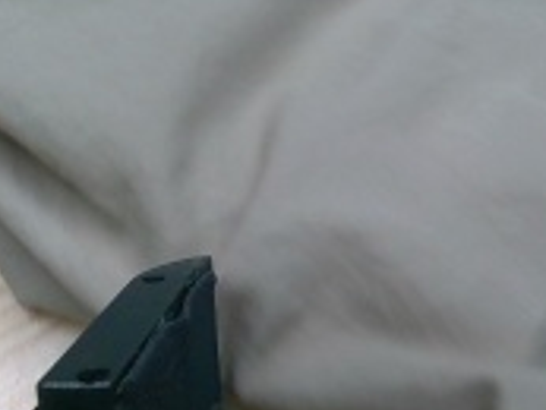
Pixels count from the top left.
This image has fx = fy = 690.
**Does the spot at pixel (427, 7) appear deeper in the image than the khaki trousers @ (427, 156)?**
yes

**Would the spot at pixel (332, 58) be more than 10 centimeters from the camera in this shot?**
yes

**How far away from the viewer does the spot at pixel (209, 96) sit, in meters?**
approximately 0.146 meters

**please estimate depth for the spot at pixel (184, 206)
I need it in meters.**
approximately 0.121 meters

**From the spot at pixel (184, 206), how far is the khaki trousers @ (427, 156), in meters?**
approximately 0.049 meters

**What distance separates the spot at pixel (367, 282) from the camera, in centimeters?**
approximately 10.3 centimeters

